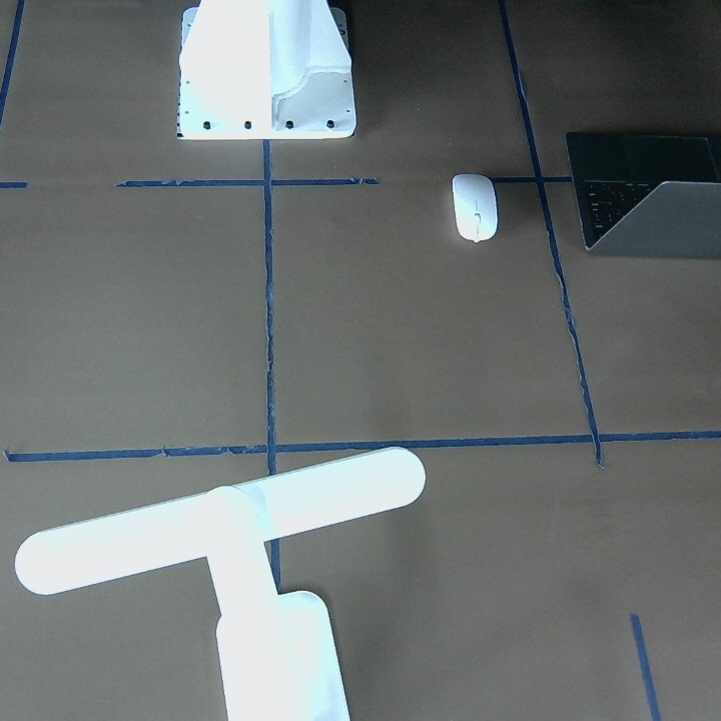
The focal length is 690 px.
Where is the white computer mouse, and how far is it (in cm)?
(474, 195), 97.4 cm
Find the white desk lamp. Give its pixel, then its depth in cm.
(277, 655), 42.0 cm
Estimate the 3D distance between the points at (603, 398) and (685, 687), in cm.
33.7
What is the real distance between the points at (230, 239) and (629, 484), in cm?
60.5
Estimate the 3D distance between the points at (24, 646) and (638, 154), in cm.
105.0
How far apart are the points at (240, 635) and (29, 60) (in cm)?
99.6
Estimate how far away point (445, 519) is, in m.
0.808
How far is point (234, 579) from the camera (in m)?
0.436
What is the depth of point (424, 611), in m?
0.766
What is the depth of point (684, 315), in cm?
93.3
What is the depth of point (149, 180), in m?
0.992
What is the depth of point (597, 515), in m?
0.818
